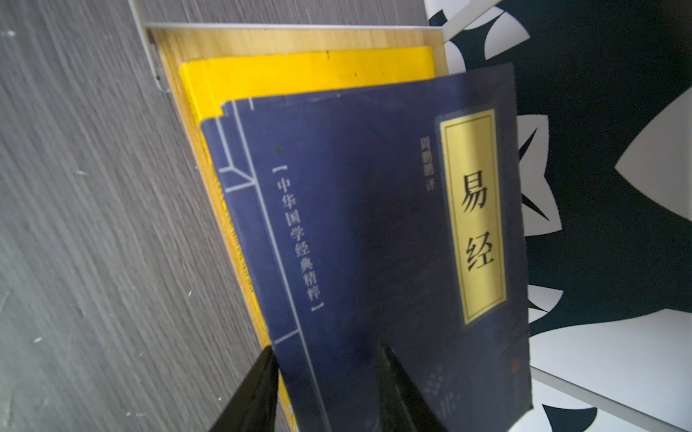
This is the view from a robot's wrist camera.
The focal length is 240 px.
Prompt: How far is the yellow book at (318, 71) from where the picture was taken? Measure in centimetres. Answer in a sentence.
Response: From the lens, the yellow book at (318, 71) is about 12.1 centimetres away.

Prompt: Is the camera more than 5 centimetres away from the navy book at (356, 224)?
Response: Yes

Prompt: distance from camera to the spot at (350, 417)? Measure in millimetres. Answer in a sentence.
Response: The spot at (350, 417) appears at a camera distance of 98 millimetres.

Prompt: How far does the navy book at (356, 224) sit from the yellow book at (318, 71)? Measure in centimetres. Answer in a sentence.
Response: The distance of the yellow book at (318, 71) from the navy book at (356, 224) is about 7.8 centimetres.

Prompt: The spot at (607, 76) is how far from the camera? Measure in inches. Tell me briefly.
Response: The spot at (607, 76) sits 7.4 inches from the camera.

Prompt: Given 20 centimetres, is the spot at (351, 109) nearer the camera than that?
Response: Yes

